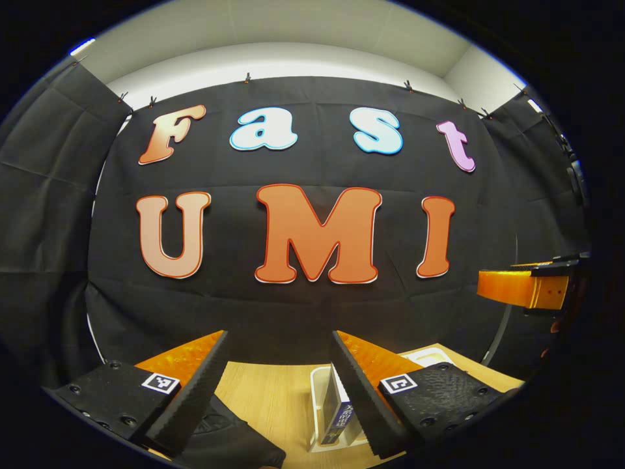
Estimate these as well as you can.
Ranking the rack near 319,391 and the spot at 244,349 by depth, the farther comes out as the spot at 244,349.
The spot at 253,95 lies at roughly 0.64 metres from the camera.
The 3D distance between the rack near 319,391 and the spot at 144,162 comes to 1.11 metres.
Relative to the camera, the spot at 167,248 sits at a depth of 0.61 metres.
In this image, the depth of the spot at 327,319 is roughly 0.67 metres.
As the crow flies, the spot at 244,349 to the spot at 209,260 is 0.41 metres.
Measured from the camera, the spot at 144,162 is 0.61 metres away.
